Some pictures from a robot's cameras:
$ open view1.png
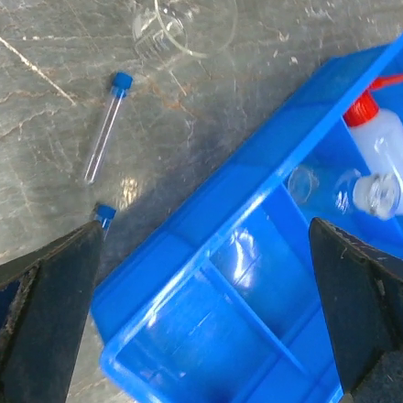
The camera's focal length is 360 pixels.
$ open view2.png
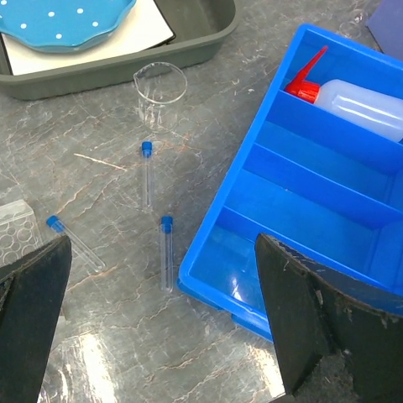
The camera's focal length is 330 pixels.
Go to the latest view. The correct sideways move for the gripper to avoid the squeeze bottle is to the left.
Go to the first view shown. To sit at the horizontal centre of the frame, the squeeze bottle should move left.
